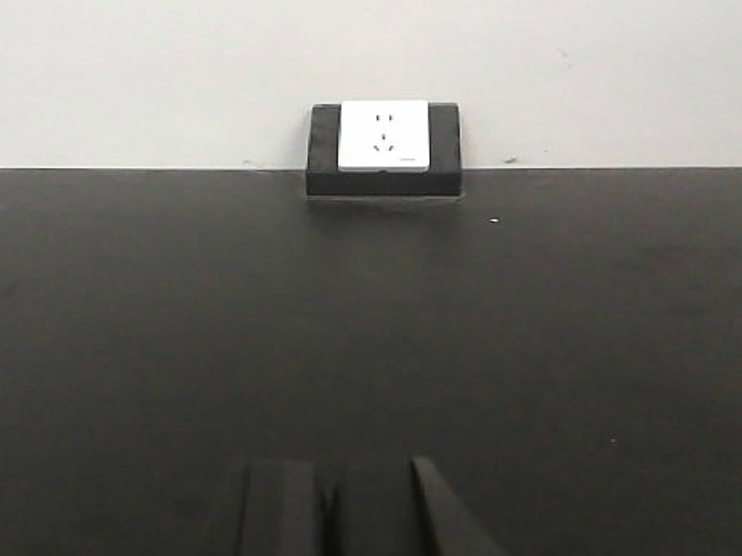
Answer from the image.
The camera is 0.24 meters above the tabletop.
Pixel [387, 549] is 0.18 meters above the tabletop.
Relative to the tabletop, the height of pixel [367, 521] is 0.18 meters.
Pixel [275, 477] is 0.18 meters above the tabletop.
